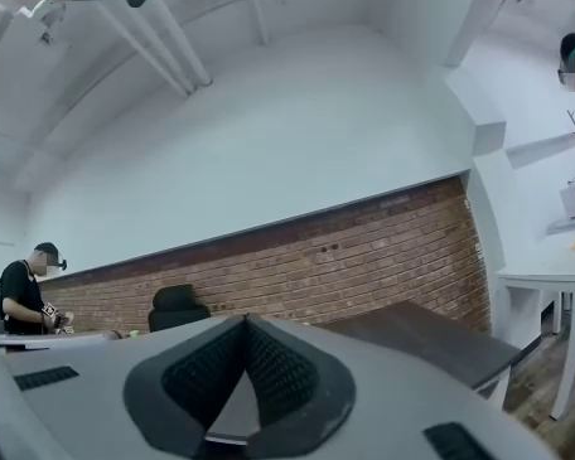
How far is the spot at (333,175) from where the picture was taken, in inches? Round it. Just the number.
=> 42
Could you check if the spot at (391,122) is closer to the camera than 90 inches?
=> yes
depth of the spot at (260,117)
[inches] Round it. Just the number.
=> 46
